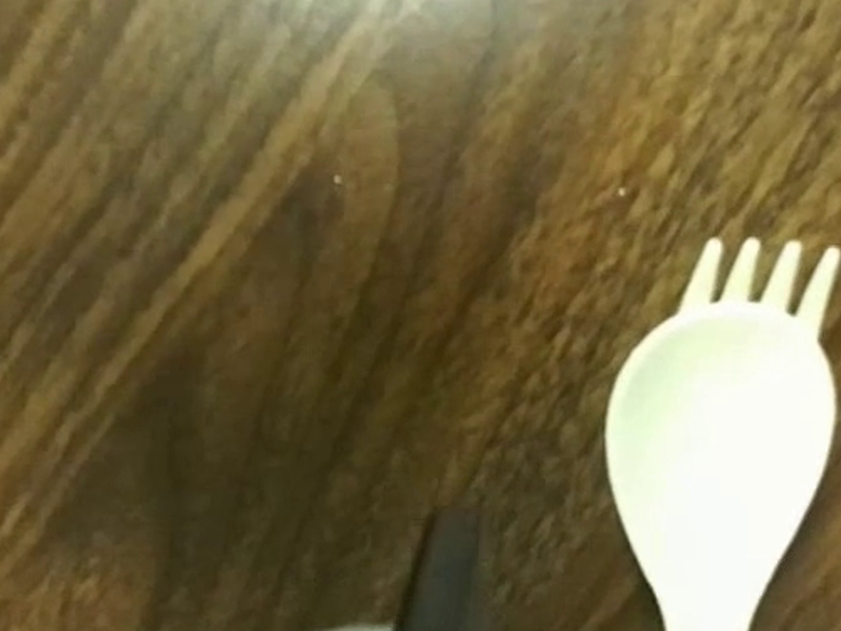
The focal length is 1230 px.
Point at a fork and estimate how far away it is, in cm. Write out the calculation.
Position in the image: (724, 406)
Edges: (614, 490), (792, 538)
Size in pixels = √((792 - 614)² + (538 - 490)²) = 184 px
Actual size ≈ 3.2 cm
Distance = focal length × actual size / size in pixels = 1230 × 3.2 / 184 = 21.4 cm
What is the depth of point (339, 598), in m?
0.213
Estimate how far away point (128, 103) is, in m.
0.186
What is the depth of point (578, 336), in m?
0.203
